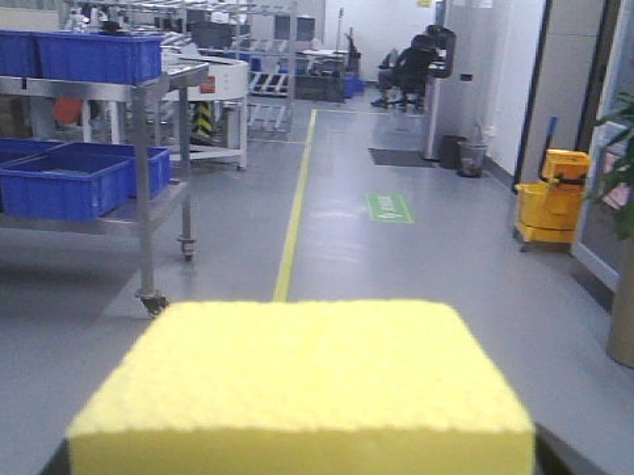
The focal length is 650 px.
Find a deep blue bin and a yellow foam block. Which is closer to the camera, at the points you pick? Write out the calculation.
Deep blue bin: at (96, 58), depth ≈ 216.5 cm
Yellow foam block: at (292, 466), depth ≈ 7.7 cm
Depths: 7.7 < 216.5
Closer: yellow foam block
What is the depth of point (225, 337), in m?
0.09
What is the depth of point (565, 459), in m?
0.10
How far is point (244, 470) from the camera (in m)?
0.08
